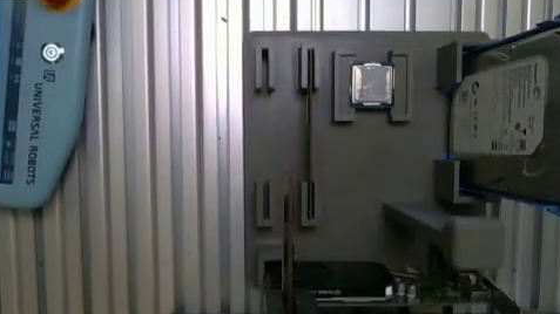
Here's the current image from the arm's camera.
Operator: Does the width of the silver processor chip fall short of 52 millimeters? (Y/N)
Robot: Y
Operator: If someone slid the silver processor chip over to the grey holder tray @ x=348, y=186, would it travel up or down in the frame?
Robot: down
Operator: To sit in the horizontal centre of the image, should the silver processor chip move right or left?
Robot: left
